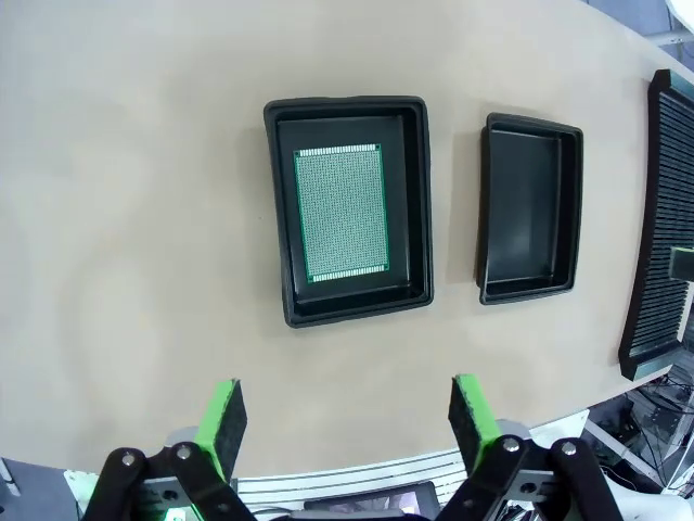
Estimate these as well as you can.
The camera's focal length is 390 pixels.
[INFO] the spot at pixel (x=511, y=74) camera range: 358 millimeters
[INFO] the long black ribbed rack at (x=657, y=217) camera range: 443 millimeters
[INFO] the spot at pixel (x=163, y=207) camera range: 310 millimeters
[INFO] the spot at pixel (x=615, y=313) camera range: 487 millimeters
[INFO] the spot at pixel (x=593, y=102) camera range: 393 millimeters
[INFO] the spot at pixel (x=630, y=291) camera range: 487 millimeters
